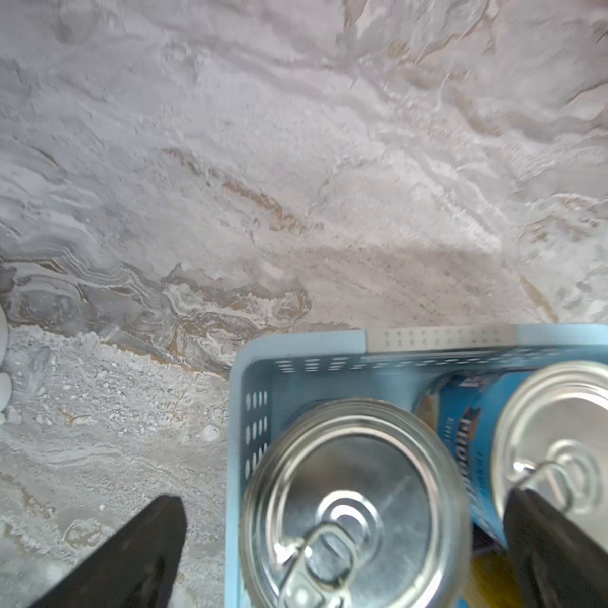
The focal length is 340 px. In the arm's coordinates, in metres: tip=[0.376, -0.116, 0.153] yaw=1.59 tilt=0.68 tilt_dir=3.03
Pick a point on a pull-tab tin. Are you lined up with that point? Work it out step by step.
Pull-tab tin: pixel (372, 457)
Where the gripper would land if lowered straight down: (337, 472)
Gap right in the image ≈ 0.013 m
Gap up in the image ≈ 0.006 m
Image right, in the arm's axes = (cos(yaw), sin(yaw)) = (cos(1.59), sin(1.59)) = (-0.019, 1.000)
Image up, in the arm's axes = (-sin(yaw), cos(yaw)) = (-1.000, -0.019)
Move = gap right × image right + gap up × image up = 0.013 × (-0.019, 1.000) + 0.006 × (-1.000, -0.019) = (-0.006, 0.013) m
New position = tip + move = (0.376, -0.116) + (-0.006, 0.013) = (0.370, -0.103) m
Length of the move = √((-0.006)² + 0.013²) = 0.014 m
Lined up (within 0.02 m)? 0.014 < 0.02, so yes
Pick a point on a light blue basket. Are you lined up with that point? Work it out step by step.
Light blue basket: pixel (300, 349)
Where the gripper would land if lowered straight down: (337, 472)
Gap right in the image ≈ -0.015 m
Gap up in the image ≈ 0.046 m
Image right, in the arm's axes = (cos(yaw), sin(yaw)) = (cos(1.59), sin(1.59)) = (-0.019, 1.000)
Image up, in the arm's axes = (-sin(yaw), cos(yaw)) = (-1.000, -0.019)
Move = gap right × image right + gap up × image up = -0.015 × (-0.019, 1.000) + 0.046 × (-1.000, -0.019) = (-0.046, -0.016) m
New position = tip + move = (0.376, -0.116) + (-0.046, -0.016) = (0.330, -0.132) m
Length of the move = √((-0.046)² + (-0.016)²) = 0.049 m
Lined up (within 0.02 m)? 0.049 ≥ 0.02, so no
